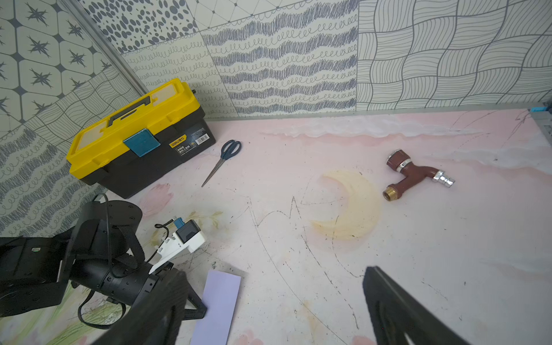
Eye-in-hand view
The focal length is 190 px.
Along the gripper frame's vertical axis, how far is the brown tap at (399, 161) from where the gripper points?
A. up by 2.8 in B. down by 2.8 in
B
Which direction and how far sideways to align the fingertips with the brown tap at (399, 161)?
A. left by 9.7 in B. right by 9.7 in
B
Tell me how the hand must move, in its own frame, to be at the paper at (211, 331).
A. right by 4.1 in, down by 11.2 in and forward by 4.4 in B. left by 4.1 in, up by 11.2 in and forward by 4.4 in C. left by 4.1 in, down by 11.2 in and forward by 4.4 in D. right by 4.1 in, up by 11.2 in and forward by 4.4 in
C
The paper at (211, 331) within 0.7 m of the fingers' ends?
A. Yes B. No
A
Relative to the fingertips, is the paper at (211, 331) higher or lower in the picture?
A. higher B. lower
B
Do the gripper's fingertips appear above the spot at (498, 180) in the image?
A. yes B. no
B
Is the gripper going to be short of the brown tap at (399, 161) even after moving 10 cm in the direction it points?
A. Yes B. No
A
